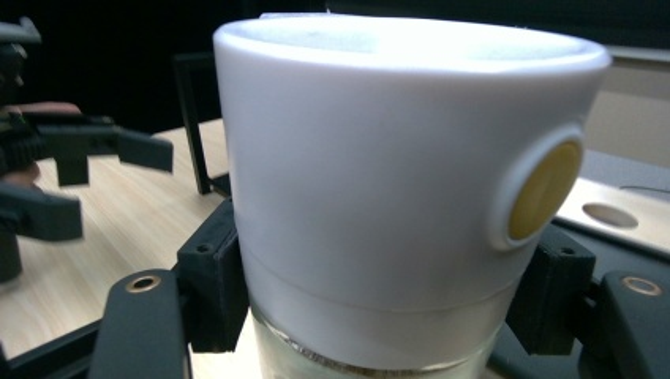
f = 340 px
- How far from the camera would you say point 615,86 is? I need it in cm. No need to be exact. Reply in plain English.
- Point 615,86 appears at a camera distance of 126 centimetres.
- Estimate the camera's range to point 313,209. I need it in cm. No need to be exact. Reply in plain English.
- From the viewpoint of this photo, point 313,209 is 5 centimetres away.
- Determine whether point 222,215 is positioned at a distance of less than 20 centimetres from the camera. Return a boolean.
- true
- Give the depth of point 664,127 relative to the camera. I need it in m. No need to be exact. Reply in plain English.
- The depth of point 664,127 is 1.21 metres.
